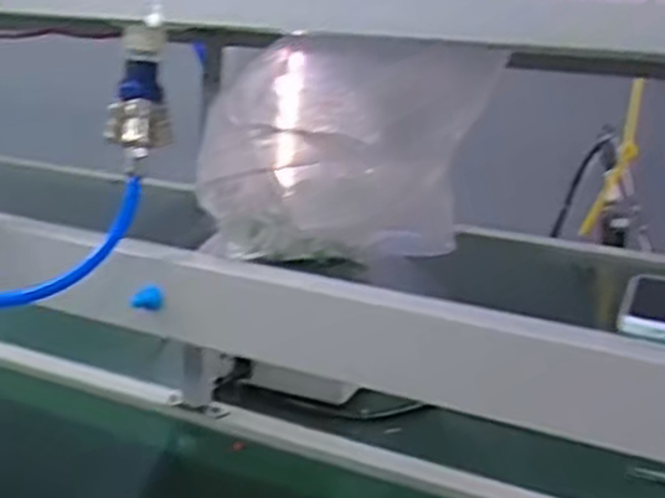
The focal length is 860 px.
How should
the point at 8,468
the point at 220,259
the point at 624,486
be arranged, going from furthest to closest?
the point at 8,468 > the point at 624,486 > the point at 220,259

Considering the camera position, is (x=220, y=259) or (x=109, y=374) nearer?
(x=220, y=259)

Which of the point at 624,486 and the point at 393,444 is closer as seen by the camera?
the point at 624,486

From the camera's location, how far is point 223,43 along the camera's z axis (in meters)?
1.040

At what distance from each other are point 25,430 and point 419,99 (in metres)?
0.739

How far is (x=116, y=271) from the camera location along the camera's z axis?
644mm

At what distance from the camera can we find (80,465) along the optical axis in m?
1.155

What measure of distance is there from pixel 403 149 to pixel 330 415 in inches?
21.86

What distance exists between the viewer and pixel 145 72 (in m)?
0.639

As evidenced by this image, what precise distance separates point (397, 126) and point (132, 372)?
0.625m

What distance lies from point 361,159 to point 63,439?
0.696m

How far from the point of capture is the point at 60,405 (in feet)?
3.755

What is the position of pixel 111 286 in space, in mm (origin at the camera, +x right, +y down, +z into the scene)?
(-169, 29, 647)

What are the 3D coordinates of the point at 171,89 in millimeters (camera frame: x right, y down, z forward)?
(-202, -201, 1069)

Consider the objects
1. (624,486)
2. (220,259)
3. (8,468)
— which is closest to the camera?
(220,259)

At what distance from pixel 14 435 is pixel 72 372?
0.371ft

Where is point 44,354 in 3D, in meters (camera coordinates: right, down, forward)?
(-0.395, 0.145, 1.155)

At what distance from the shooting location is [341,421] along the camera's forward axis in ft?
3.846

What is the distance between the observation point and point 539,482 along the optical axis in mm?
1039

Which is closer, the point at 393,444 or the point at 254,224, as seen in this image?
the point at 254,224

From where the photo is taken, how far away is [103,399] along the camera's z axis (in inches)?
45.52

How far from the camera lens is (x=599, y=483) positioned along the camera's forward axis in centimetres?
98.4

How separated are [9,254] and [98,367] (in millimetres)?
484
